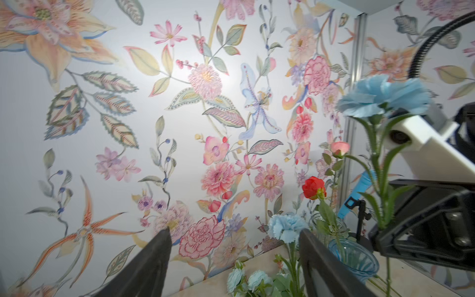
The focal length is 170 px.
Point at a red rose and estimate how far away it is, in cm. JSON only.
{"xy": [314, 187], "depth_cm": 54.0}
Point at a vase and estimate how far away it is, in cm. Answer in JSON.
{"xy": [357, 258], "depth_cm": 40.7}
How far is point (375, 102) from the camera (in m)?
0.16
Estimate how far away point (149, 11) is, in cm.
40.5
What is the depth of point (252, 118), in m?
0.58
